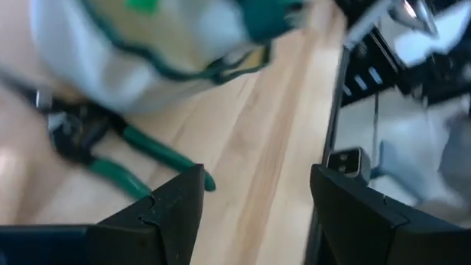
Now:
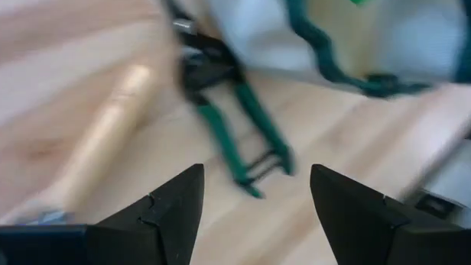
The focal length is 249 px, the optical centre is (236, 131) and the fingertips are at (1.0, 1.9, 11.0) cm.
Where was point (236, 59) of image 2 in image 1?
[111, 111]
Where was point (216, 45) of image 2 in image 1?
[83, 104]
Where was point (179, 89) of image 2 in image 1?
[61, 159]
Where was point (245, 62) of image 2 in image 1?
[119, 109]
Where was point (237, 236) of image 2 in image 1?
out of view
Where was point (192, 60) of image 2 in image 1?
[64, 128]
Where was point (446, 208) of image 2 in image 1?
[349, 154]
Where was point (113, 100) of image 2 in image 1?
out of view
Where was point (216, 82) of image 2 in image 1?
[100, 138]
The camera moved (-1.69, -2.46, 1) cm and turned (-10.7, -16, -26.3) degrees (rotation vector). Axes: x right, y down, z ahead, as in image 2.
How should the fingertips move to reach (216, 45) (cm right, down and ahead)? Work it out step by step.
Match in image 1: (83, 104)
Lens distortion: small
With the camera's turn undone = (83, 104) rotated by (10.7, 16, 26.3) degrees = (194, 15)
Shift in y = 15 - 45 = -30 px
Pixels from centre = 15 - 131 = -116 px
Depth = (focal length * move down - pixels from centre * move ahead) / shift = (249 * (-2.46) - (-116) * 1) / (-30) = (-612.54 - (-116)) / (-30) = -496.54 / (-30) = 16.6 cm
Right of the camera = (x - centre x) * depth / focal length = (216 - 236) * 16.6 / 249 = -1.3 cm
Down from the camera = (y - centre y) * depth / focal length = (45 - 131) * 16.6 / 249 = -5.7 cm
Offset = (right, down, depth) - fingertips = (-1.3, -5.7, 16.6) - (1.0, 1.9, 11.0) = (-2.3, -7.6, 5.6) cm
Would the fingertips close on that exact spot? no
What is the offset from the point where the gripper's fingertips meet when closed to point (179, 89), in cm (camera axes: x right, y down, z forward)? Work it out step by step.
Match in image 1: (61, 159)
Lens distortion: small
With the camera's turn undone = (61, 159) rotated by (10.7, 16, 26.3) degrees = (160, 56)
Shift in y = 56 - 89 = -33 px
Pixels from centre = 56 - 131 = -75 px
Depth = (focal length * move down - pixels from centre * move ahead) / shift = (249 * (-2.46) - (-75) * 1) / (-33) = (-612.54 - (-75)) / (-33) = -537.54 / (-33) = 16.3 cm
Right of the camera = (x - centre x) * depth / focal length = (179 - 236) * 16.3 / 249 = -3.7 cm
Down from the camera = (y - centre y) * depth / focal length = (89 - 131) * 16.3 / 249 = -2.7 cm
Offset = (right, down, depth) - fingertips = (-3.7, -2.7, 16.3) - (1.0, 1.9, 11.0) = (-4.7, -4.6, 5.3) cm
Would the fingertips close on that exact spot? no
